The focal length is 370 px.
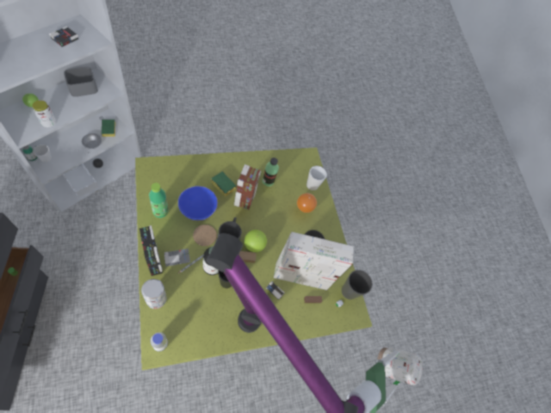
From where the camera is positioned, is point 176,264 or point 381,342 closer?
point 176,264

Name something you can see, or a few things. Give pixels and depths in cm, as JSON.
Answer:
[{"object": "jar", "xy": [403, 366], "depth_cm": 109.6}, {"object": "bottle", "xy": [270, 172], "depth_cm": 148.3}, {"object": "sponge", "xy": [223, 183], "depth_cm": 150.3}]

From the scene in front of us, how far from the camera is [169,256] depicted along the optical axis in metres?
1.346

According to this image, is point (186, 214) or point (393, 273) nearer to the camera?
point (186, 214)

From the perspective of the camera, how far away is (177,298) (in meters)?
1.280

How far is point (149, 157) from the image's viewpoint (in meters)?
1.539

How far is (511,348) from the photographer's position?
2362 mm

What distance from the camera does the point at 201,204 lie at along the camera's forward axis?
4.821 feet

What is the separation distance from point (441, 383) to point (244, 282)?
1.910 meters

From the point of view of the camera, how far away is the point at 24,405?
5.875ft

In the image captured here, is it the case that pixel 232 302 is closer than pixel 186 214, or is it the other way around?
pixel 232 302

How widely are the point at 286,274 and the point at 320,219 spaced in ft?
1.037

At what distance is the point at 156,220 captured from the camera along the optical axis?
4.618 ft

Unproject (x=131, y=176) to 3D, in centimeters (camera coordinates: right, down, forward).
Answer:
(-97.1, -20.0, 249.8)

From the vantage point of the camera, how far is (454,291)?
2493 mm

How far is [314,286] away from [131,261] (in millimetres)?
1308

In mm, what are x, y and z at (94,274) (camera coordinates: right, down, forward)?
(-1048, 391, 2147)

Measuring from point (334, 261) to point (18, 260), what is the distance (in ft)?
5.135
